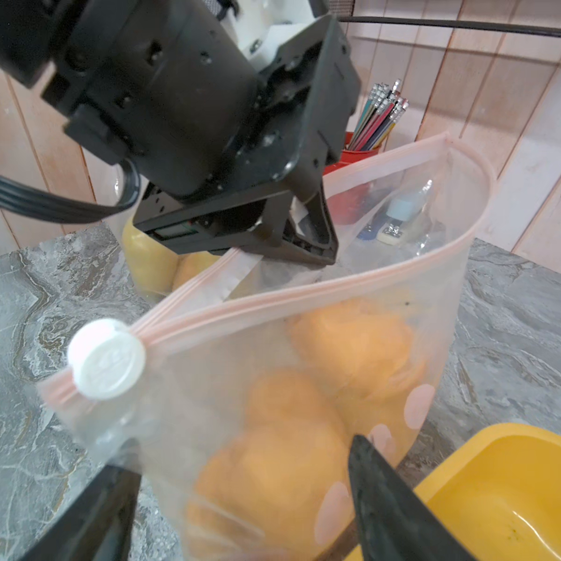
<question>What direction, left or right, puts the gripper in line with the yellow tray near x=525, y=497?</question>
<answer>Looks like right.</answer>
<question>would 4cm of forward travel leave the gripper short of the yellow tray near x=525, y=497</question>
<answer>yes</answer>
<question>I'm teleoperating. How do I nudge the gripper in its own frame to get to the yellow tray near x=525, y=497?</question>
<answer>It's 19.4cm to the right, 13.9cm down and 7.1cm forward.</answer>
